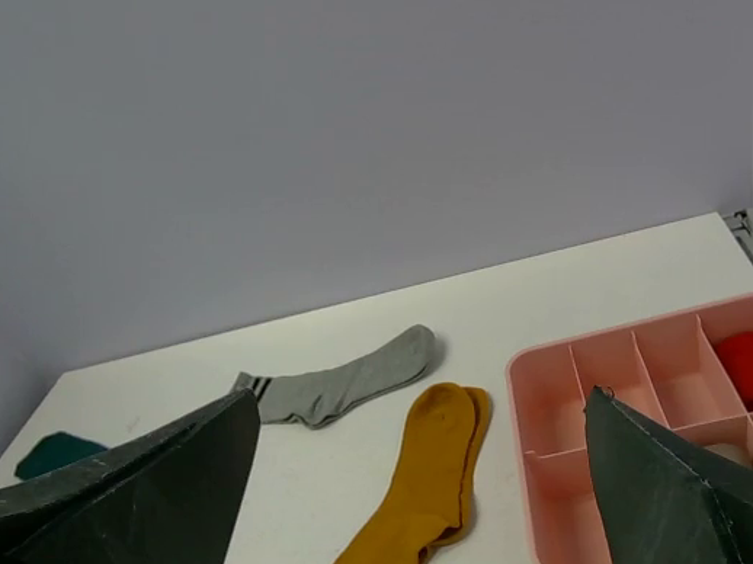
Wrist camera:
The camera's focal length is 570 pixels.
Counting only the direction the gripper points, the sock at x=422, y=515 is ahead of the jaw tips by 132 millimetres.
